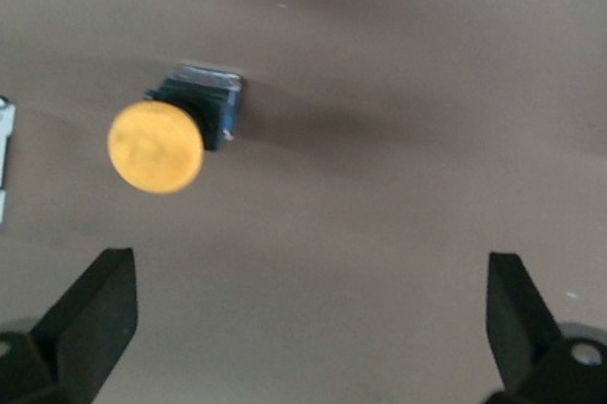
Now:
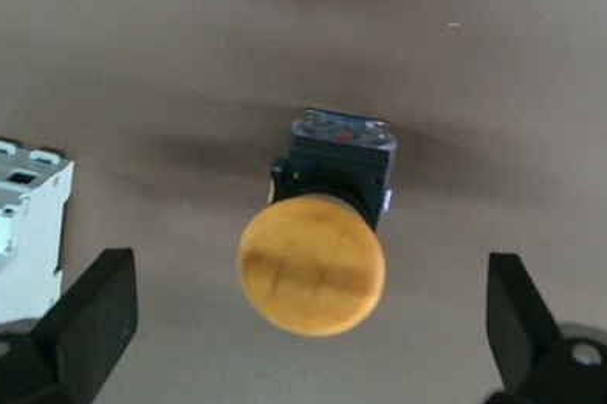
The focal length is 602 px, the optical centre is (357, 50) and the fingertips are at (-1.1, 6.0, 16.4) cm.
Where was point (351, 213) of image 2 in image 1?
[180, 111]
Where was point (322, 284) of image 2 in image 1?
[161, 155]
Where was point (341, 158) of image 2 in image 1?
[194, 91]
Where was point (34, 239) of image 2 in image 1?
out of view
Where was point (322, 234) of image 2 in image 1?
[160, 122]
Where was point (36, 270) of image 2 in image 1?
out of view
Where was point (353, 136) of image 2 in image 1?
[209, 81]
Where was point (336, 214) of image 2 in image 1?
[170, 110]
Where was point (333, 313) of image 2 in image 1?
[168, 176]
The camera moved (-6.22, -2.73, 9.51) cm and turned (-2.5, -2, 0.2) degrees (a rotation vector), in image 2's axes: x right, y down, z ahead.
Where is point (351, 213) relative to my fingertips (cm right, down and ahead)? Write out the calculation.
Same point in image 1: (180, 111)
Lens distortion: small
Corrected for the turn = (180, 111) rotated by (2.5, 2, -0.2) degrees = (203, 85)
Shift in x = 203 - 351 = -148 px
Pixels from centre = 203 - 357 = -154 px
Depth = (focal length · move right - pixels from centre · move ahead) / shift = (602 · (-6.22) - (-154) · 9.51) / (-148) = (-3744.44 - (-1464.54)) / (-148) = -2279.9 / (-148) = 15.4 cm
Right of the camera = (x - centre x) · depth / focal length = (351 - 357) · 15.4 / 602 = -0.2 cm
Down from the camera = (y - centre y) · depth / focal length = (213 - 50) · 15.4 / 602 = 4.2 cm
From the fingertips = (right, down, depth) - fingertips = (-0.2, 4.2, 15.4) - (-1.1, 6.0, 16.4) = (0.9, -1.8, -1.0) cm
Would the fingertips close on that exact spot? no
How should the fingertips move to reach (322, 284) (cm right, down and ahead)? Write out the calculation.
Same point in image 1: (161, 155)
Lens distortion: small
Corrected for the turn = (161, 155) rotated by (2.5, 2, -0.2) degrees = (186, 128)
Shift in y = 128 - 284 = -156 px
Pixels from centre = 128 - 50 = 78 px
Depth = (focal length · move down - pixels from centre · move ahead) / shift = (602 · (-2.73) - 78 · 9.51) / (-156) = (-1643.46 - 741.78) / (-156) = -2385.24 / (-156) = 15.3 cm
Right of the camera = (x - centre x) · depth / focal length = (322 - 357) · 15.3 / 602 = -0.9 cm
Down from the camera = (y - centre y) · depth / focal length = (284 - 50) · 15.3 / 602 = 5.9 cm
From the fingertips = (right, down, depth) - fingertips = (-0.9, 5.9, 15.3) - (-1.1, 6.0, 16.4) = (0.2, -0.1, -1.1) cm
Would the fingertips close on that exact spot? yes
